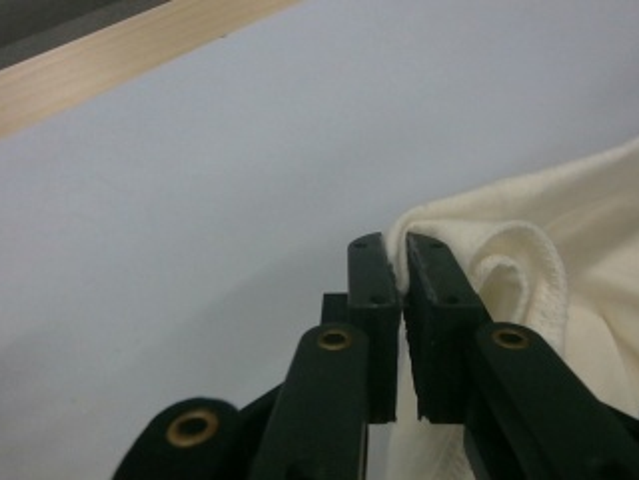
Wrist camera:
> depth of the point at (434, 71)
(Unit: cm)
~25.9 cm
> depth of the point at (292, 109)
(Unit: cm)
~25.1 cm
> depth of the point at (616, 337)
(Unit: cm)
~16.2 cm
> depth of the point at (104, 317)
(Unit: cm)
~19.6 cm
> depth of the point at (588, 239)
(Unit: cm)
~17.0 cm
